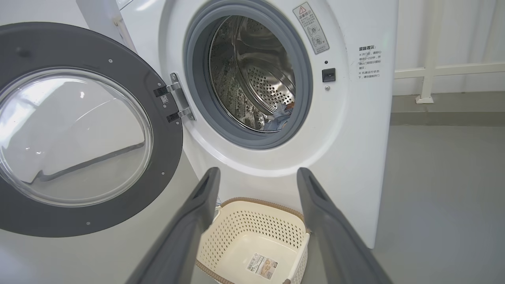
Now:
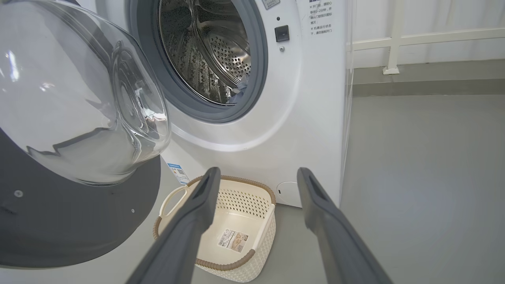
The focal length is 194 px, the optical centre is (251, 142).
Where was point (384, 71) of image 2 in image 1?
[417, 101]
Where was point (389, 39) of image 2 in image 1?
[423, 69]
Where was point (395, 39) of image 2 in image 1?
[429, 69]
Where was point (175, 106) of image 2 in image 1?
[216, 132]
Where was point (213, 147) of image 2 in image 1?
[249, 171]
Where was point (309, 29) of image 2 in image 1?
[357, 73]
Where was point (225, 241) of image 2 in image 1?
[254, 266]
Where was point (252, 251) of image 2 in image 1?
[288, 281]
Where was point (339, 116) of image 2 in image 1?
[383, 152]
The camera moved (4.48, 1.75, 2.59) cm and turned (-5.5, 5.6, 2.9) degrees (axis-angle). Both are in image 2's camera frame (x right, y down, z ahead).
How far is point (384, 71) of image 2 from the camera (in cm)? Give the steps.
Match in image 1: (417, 101)
Lens distortion: too large to triangulate
Depth ≈ 94.7 cm
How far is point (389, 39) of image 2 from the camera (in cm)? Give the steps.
Match in image 1: (423, 69)
Lens distortion: too large to triangulate
Depth ≈ 87.5 cm
